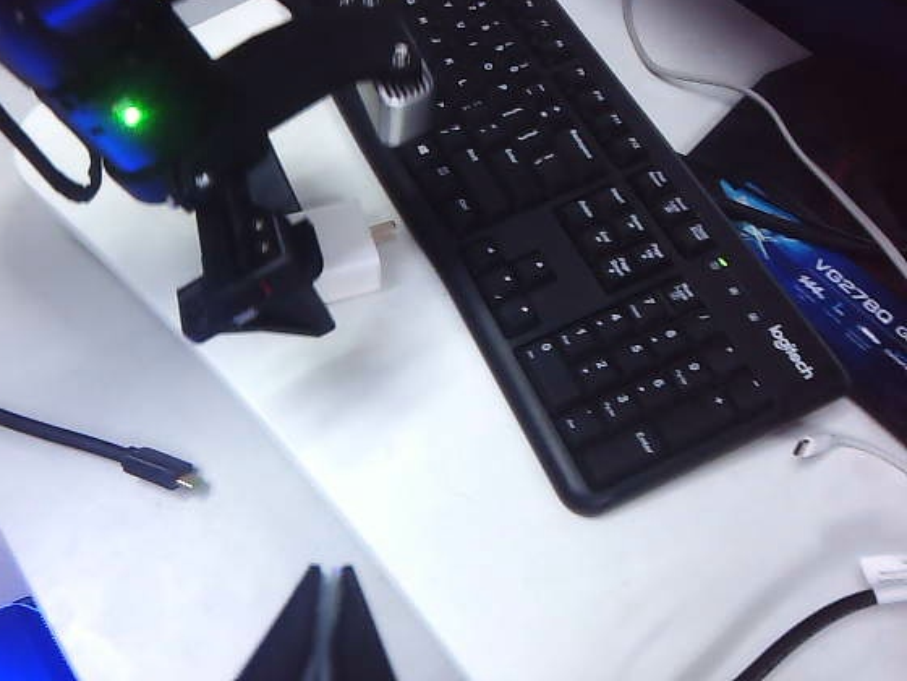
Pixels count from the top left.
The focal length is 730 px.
The sideways correction needed to align the end effector with the keyboard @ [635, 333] is 5 inches to the right.
Along the tool axis, the keyboard sits beyond the tool tip by 9 inches.
